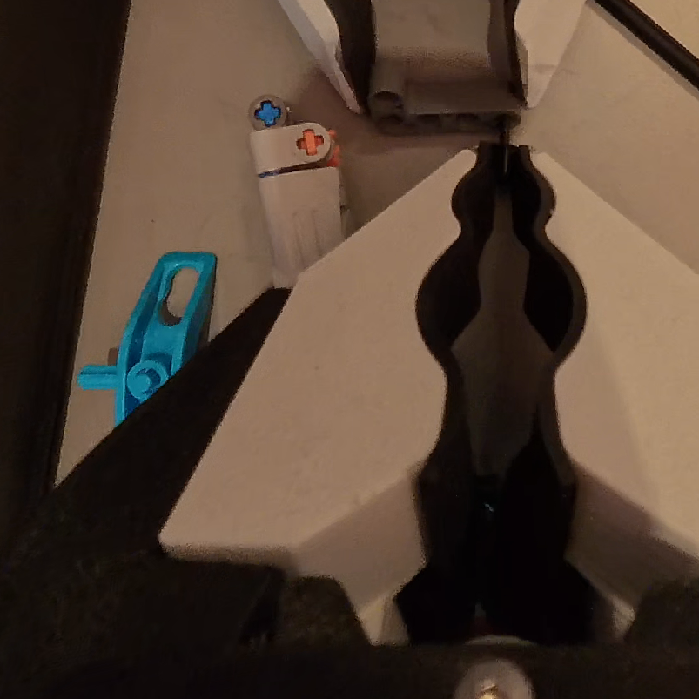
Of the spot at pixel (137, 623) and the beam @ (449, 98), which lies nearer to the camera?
spot at pixel (137, 623)

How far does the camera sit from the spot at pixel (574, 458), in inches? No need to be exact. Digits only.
3

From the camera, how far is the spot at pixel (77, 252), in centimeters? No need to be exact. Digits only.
16

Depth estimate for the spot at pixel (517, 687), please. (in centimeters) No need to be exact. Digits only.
6

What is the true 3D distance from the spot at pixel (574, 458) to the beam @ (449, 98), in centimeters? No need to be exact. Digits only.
9

